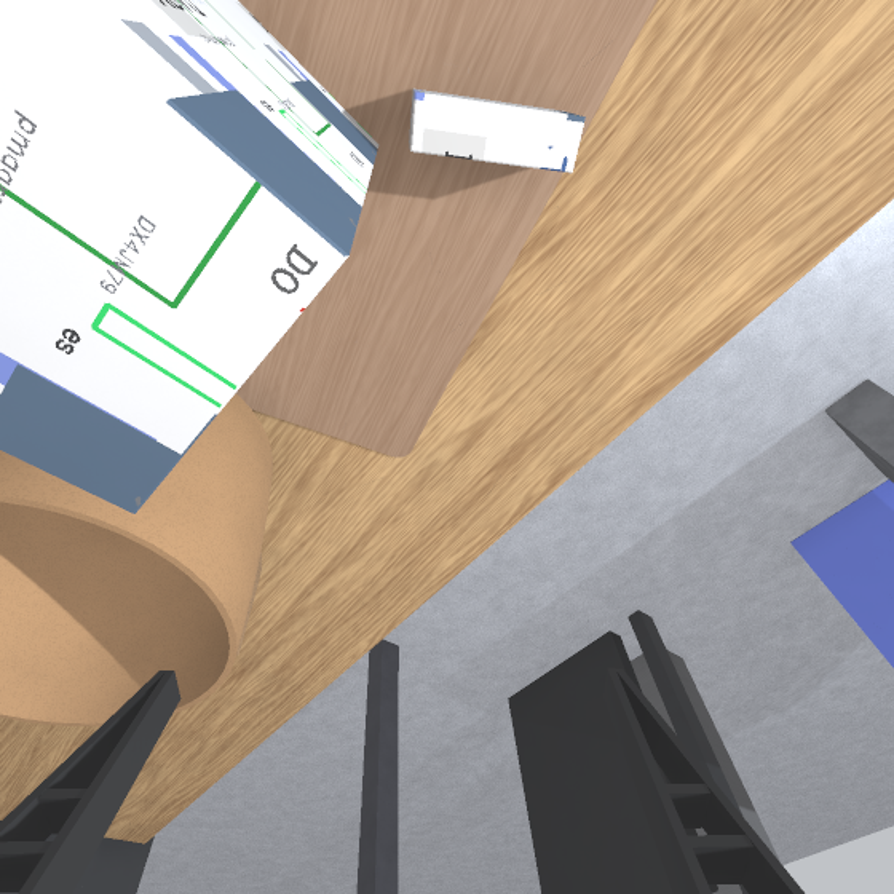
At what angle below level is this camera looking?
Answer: 54°
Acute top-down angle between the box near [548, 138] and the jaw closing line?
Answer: 7°
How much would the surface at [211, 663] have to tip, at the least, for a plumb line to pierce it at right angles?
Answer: 89°
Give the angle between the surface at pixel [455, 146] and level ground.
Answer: 0°
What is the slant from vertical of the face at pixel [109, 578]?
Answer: 5°
